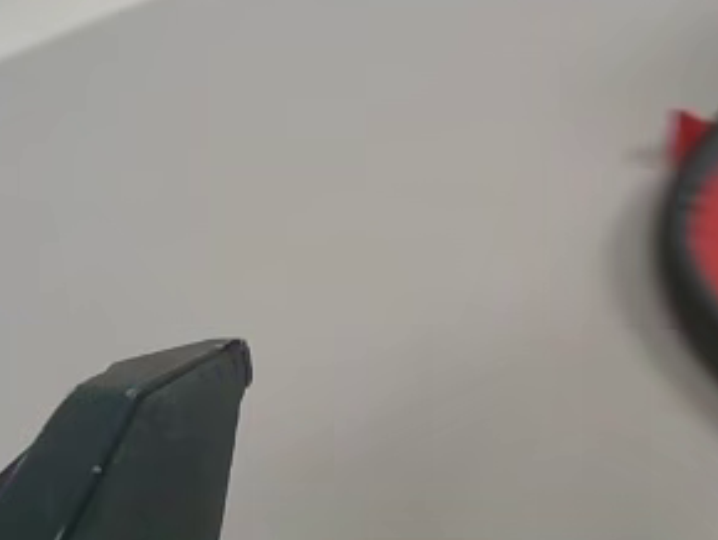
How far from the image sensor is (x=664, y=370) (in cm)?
27.1

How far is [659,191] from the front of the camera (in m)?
0.333

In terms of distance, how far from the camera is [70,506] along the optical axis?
0.068 m

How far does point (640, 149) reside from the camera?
0.351 metres

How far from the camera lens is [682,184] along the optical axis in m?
0.303

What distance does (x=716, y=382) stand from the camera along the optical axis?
26.4 cm

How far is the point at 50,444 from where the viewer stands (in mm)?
75
